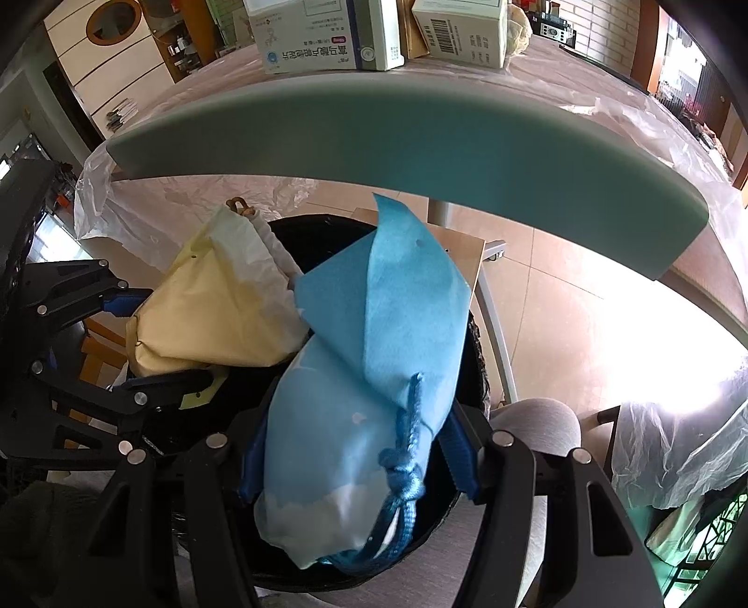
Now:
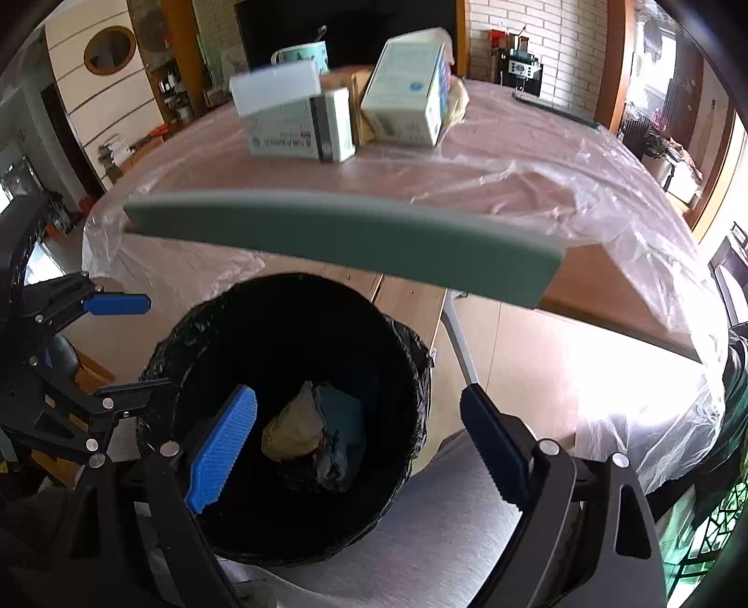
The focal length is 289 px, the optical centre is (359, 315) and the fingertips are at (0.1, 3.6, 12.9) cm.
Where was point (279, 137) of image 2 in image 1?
[303, 47]
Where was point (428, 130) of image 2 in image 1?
[498, 47]
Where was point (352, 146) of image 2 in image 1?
[400, 56]
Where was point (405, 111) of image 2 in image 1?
[471, 17]
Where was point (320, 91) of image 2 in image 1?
out of view
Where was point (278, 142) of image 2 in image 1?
[302, 53]
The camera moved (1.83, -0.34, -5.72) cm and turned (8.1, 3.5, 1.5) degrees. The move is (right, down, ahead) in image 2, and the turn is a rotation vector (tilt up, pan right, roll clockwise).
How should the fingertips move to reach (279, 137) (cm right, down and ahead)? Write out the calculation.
Match in image 1: (303, 47)
Lens distortion: too large to triangulate
Depth: about 17.9 cm
Right of the camera: about -5.9 cm
Down from the camera: about -13.1 cm
Offset = (right, down, depth) - fingertips = (-5.9, -13.1, 17.9) - (0.1, 3.6, 12.9) = (-6.0, -16.7, 5.0) cm
Is that point where the fingertips would close? no
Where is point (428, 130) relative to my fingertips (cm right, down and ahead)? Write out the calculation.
Match in image 1: (498, 47)
Lens distortion: too large to triangulate
Depth: about 16.4 cm
Right of the camera: about 4.7 cm
Down from the camera: about -12.6 cm
Offset = (right, down, depth) - fingertips = (4.7, -12.6, 16.4) - (0.1, 3.6, 12.9) = (4.6, -16.2, 3.5) cm
Is that point where the fingertips would close? no
